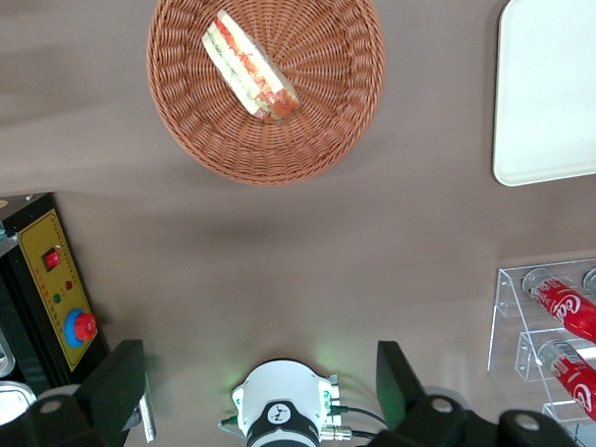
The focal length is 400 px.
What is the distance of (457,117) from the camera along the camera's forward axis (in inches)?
22.51

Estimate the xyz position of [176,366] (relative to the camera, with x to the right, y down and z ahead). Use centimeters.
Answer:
(-22.5, 26.5, 73.0)

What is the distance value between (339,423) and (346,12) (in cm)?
72.1

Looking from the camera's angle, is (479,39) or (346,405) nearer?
(479,39)

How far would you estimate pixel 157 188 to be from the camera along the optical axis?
23.40 inches

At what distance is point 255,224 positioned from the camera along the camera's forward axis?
62.4 centimetres

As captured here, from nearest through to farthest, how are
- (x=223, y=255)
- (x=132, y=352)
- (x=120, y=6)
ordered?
1. (x=132, y=352)
2. (x=120, y=6)
3. (x=223, y=255)

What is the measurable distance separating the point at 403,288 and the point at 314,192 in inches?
9.32

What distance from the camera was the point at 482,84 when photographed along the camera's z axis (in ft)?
1.819

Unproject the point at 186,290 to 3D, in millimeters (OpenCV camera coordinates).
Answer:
(-188, 114, 666)

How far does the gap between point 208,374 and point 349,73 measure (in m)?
0.580

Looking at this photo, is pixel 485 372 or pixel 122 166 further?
pixel 485 372

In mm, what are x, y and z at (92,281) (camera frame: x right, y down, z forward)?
(-343, 97, 653)

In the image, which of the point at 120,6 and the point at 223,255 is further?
the point at 223,255

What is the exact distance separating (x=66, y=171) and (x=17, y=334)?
23.8cm

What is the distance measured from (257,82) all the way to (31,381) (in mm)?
538

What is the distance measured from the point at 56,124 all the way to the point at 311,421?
1.929ft

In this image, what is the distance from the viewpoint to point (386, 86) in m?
0.550

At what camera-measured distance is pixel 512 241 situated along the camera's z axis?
2.154ft

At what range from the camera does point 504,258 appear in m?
0.668

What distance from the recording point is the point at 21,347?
547 millimetres

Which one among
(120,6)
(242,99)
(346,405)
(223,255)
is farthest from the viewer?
(346,405)

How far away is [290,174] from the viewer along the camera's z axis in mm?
538
